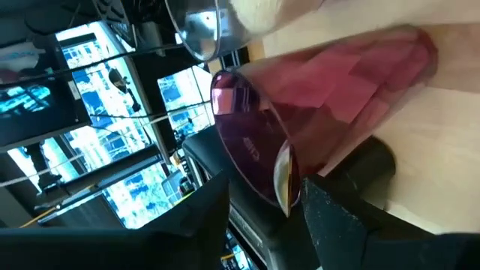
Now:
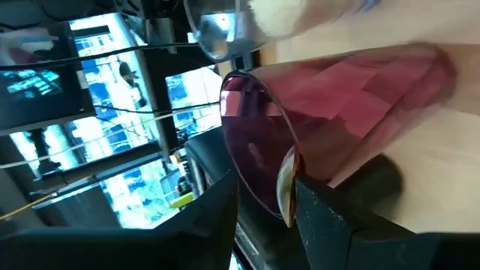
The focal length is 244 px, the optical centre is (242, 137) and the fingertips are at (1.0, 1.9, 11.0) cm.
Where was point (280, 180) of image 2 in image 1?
[277, 172]
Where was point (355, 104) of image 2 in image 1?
[341, 91]
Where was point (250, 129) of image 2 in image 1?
[243, 124]
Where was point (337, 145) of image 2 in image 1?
[326, 130]
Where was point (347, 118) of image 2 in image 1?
[334, 106]
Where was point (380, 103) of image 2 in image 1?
[366, 88]
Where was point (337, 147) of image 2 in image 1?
[327, 132]
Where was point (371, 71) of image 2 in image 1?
[354, 57]
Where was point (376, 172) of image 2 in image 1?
[367, 154]
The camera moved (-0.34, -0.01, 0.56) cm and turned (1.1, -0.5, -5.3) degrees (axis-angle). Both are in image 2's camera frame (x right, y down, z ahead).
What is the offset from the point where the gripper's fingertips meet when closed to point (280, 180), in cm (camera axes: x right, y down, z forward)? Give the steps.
Match in image 1: (277, 172)
Lens distortion: small
Without the rotation = (277, 172) rotated by (-1.1, 0.5, 5.3) degrees = (276, 180)
Disparity in x = 276 - 280 = -4 px, too small to triangulate
Depth by eye ≈ 11.8 cm
Right of the camera = (x - centre x) * depth / focal length = (280 - 242) * 11.8 / 244 = 1.8 cm
Down from the camera = (y - centre y) * depth / focal length = (180 - 137) * 11.8 / 244 = 2.1 cm
From the fingertips = (right, down, depth) - fingertips = (1.8, 2.1, 11.8) - (1.0, 1.9, 11.0) = (0.8, 0.2, 0.8) cm
Would closing now pinch that exact spot? maybe
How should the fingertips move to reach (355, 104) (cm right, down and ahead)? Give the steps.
Match in image 1: (341, 91)
Lens distortion: small, but the shift is too small to rely on once the turn is undone
Depth by eye ≈ 12.8 cm
Right of the camera = (x - centre x) * depth / focal length = (355 - 242) * 12.8 / 244 = 5.9 cm
Down from the camera = (y - centre y) * depth / focal length = (104 - 137) * 12.8 / 244 = -1.7 cm
From the fingertips = (right, down, depth) - fingertips = (5.9, -1.7, 12.8) - (1.0, 1.9, 11.0) = (4.9, -3.6, 1.8) cm
Would closing now pinch that exact spot? no
